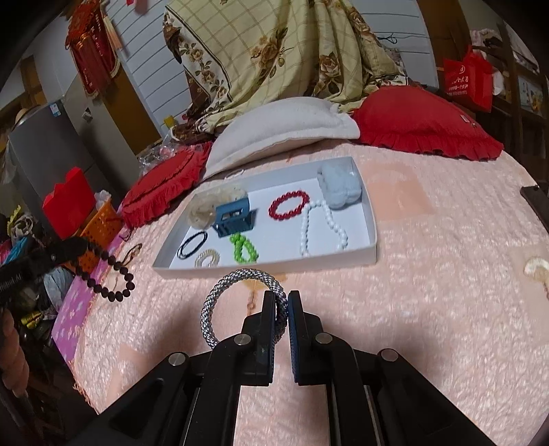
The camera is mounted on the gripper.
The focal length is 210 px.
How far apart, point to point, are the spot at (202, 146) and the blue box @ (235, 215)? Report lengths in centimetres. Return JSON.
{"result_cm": 76.6}
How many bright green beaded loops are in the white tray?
One
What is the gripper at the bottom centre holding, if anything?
A black and white braided loop, like a bracelet
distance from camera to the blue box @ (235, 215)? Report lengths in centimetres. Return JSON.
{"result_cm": 34.2}
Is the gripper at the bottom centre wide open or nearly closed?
Nearly closed
